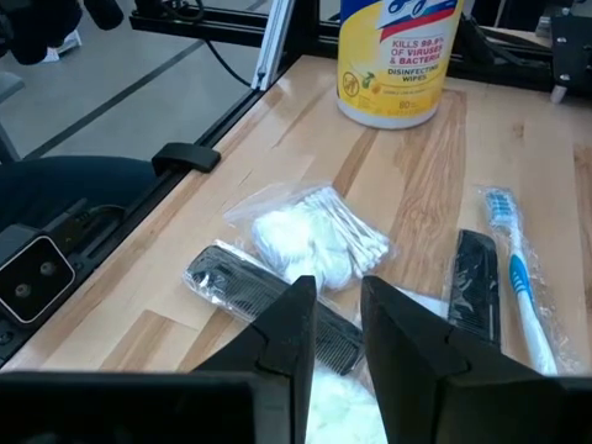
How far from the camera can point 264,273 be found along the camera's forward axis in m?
0.254

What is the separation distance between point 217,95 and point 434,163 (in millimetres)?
1888

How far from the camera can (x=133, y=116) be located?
1.943 metres

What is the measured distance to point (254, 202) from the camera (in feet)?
1.091

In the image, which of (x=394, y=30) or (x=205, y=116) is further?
(x=205, y=116)

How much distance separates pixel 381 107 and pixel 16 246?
315 millimetres

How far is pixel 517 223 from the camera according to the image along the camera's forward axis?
29.3 centimetres

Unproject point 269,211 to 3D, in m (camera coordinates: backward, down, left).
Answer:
(-0.294, -0.008, 0.019)

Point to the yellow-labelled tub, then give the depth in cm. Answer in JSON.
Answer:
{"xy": [396, 62], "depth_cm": 35.5}

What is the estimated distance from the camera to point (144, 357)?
240 mm

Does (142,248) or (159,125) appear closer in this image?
(142,248)

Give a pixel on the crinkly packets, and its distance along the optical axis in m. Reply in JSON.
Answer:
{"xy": [313, 241], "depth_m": 0.271}

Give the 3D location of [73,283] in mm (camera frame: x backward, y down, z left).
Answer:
(-270, 41, 150)

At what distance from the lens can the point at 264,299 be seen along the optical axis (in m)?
0.241

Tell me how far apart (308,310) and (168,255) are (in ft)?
0.764

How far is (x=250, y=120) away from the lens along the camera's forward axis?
0.424m

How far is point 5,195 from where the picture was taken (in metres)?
0.570

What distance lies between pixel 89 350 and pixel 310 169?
0.222 meters

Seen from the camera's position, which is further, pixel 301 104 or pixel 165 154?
pixel 301 104
